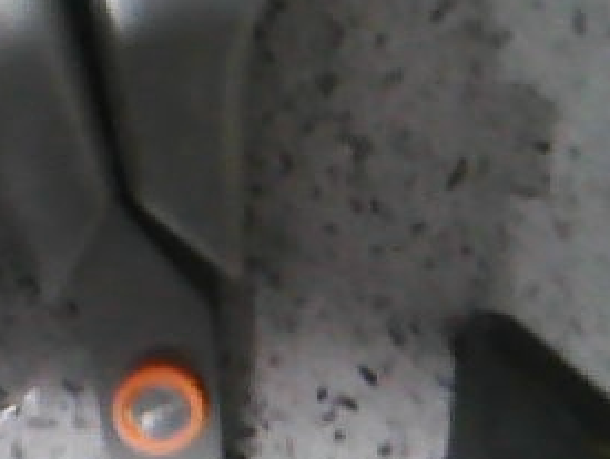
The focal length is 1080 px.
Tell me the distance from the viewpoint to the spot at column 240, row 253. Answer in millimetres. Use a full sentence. The camera is separated from the spot at column 240, row 253 by 120 millimetres.
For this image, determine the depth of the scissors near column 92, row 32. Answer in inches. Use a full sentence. The distance from the camera to the scissors near column 92, row 32 is 4.4 inches.
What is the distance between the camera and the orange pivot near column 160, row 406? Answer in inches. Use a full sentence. The distance from the camera to the orange pivot near column 160, row 406 is 4.9 inches.
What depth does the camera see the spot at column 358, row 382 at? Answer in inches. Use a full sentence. From the lens, the spot at column 358, row 382 is about 5.5 inches away.
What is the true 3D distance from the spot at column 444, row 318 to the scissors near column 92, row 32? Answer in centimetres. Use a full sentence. Measured in 3D, the distance from the spot at column 444, row 318 to the scissors near column 92, row 32 is 5.6 centimetres.
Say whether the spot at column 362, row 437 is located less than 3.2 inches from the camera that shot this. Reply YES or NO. NO.
